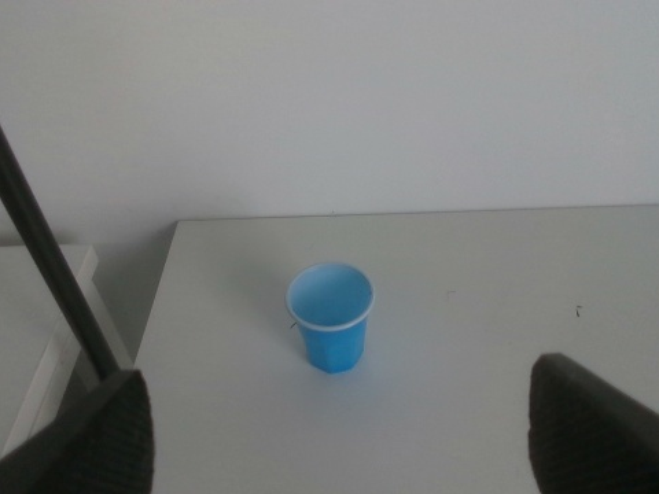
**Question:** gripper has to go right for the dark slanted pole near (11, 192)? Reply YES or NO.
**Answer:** NO.

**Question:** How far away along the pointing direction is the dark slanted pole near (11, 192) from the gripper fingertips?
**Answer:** 11.7 in.

